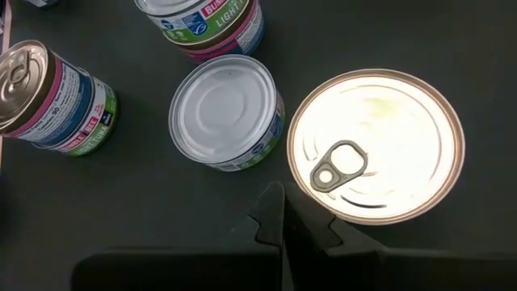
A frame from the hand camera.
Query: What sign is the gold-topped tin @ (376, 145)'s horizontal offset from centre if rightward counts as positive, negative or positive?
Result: positive
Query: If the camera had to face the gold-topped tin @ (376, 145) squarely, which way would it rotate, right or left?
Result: right
